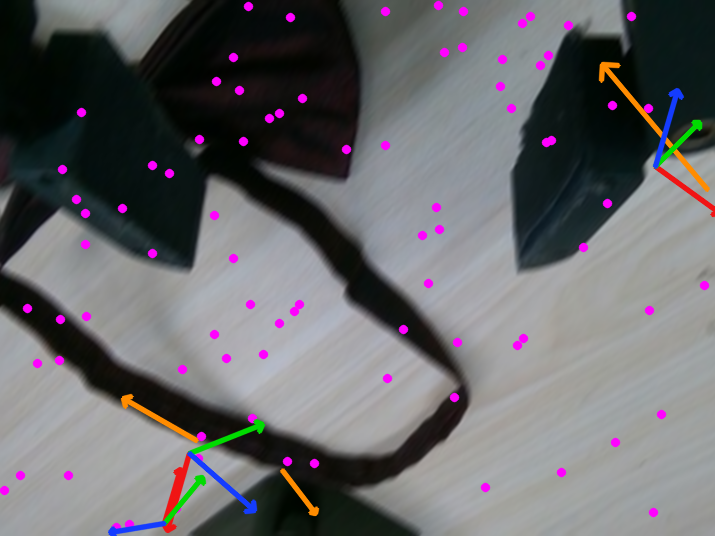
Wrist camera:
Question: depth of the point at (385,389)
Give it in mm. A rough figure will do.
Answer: 191

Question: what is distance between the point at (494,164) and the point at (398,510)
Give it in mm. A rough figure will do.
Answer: 170

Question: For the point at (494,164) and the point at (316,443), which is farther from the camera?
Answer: point at (316,443)

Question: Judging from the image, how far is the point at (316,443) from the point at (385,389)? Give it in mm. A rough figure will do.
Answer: 41

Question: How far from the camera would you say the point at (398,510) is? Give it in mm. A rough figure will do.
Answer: 229

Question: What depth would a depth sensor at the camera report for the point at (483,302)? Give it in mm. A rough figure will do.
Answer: 171

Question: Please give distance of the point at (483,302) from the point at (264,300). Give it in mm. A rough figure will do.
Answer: 77

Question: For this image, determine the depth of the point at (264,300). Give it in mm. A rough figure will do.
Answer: 172

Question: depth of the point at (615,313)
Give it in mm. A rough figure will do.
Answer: 174

